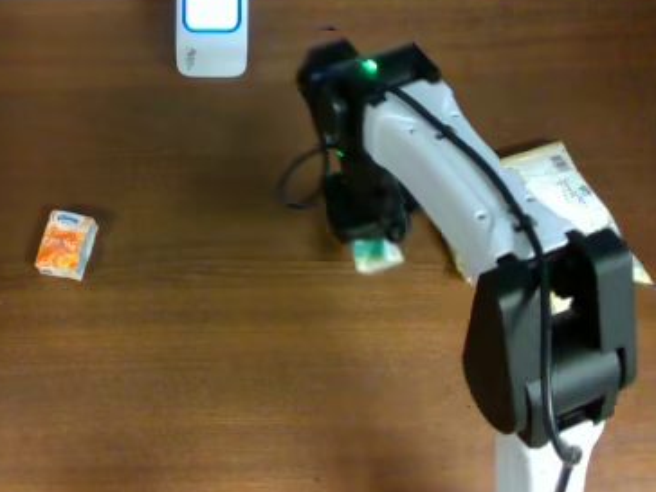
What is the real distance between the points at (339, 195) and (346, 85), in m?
0.18
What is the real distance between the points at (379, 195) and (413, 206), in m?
0.05
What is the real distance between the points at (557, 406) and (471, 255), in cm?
11.0
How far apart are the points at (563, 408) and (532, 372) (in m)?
0.04
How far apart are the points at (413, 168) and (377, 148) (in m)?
0.04
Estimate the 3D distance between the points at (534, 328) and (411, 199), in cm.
30.4
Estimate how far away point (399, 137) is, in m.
0.60
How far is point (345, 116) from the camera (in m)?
0.65
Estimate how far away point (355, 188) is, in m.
0.75
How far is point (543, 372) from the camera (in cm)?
50.9
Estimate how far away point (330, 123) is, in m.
0.66
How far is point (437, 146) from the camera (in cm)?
57.9
